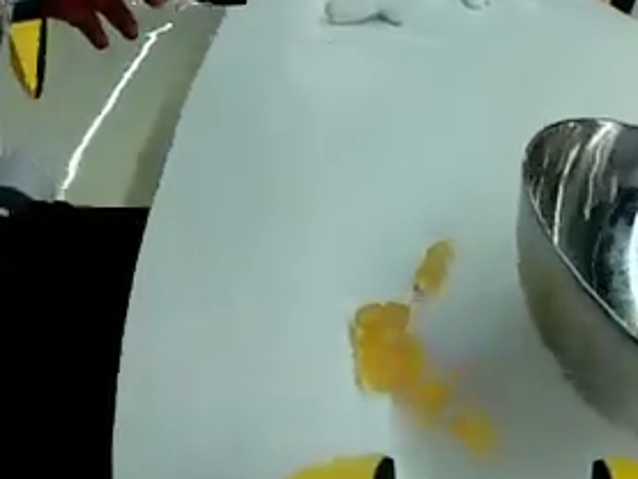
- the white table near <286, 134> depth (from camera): 34.4 centimetres
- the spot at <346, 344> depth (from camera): 21.4 centimetres
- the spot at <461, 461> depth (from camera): 17.1 centimetres
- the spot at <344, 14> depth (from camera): 55.6 centimetres
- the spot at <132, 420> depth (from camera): 17.7 centimetres
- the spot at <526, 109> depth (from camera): 43.8 centimetres
